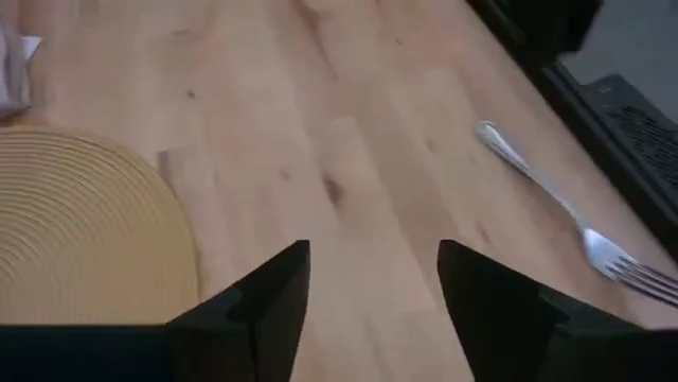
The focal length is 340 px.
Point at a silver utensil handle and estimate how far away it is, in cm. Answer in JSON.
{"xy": [491, 137], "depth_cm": 30.5}
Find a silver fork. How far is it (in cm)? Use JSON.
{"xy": [610, 260], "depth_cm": 25.4}
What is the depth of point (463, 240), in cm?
26.4
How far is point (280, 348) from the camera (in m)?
0.073
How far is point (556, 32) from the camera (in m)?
0.159
